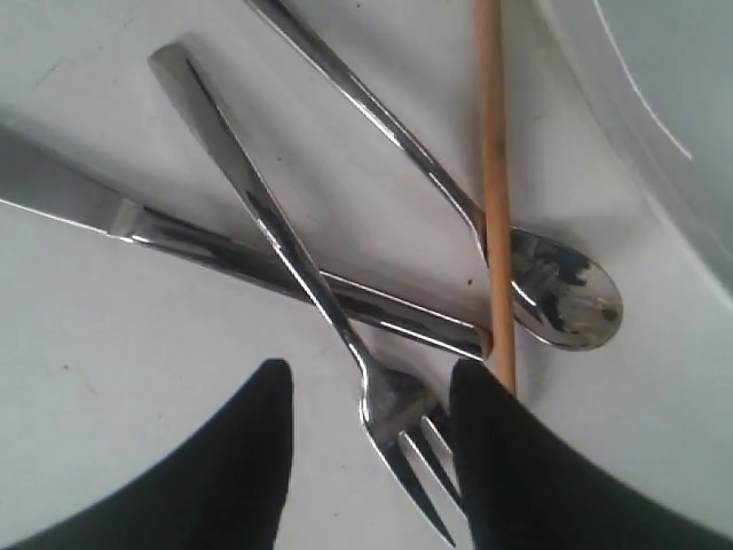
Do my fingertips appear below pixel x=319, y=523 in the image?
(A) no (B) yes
A
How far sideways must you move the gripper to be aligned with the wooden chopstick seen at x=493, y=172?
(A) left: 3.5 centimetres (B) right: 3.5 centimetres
B
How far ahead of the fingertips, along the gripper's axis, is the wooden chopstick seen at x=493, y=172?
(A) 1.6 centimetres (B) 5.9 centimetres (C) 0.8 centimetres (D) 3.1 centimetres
B
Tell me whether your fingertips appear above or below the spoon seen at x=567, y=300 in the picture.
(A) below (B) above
A
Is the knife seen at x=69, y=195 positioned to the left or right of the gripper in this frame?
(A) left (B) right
A
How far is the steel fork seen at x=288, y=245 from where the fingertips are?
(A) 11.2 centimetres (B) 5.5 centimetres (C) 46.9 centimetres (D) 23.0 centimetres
B
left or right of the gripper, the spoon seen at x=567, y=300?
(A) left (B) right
B
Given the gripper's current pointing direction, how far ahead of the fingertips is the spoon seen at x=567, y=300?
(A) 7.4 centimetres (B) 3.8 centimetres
B
